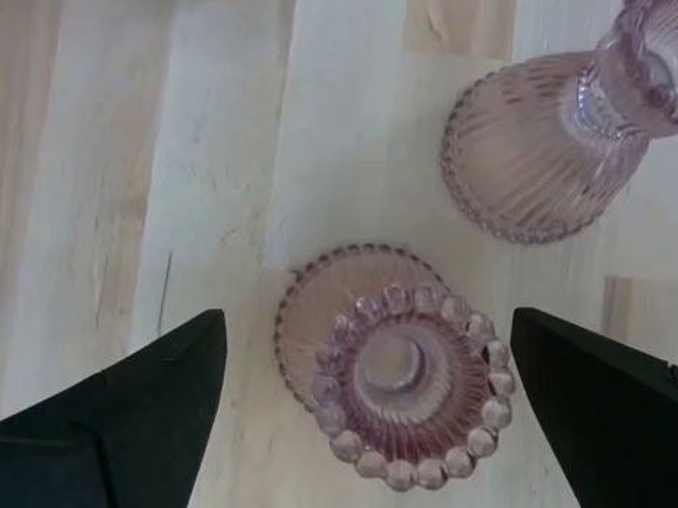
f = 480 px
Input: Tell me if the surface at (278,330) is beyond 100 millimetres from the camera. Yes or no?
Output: yes
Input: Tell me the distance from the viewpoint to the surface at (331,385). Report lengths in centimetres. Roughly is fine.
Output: about 10 centimetres
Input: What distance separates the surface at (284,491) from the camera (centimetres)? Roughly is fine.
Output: about 17 centimetres
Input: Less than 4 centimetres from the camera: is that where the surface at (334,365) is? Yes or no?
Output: no
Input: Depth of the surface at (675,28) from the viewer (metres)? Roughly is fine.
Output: about 0.11 metres
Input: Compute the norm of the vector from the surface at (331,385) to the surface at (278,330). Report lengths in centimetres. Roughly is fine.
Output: about 8 centimetres
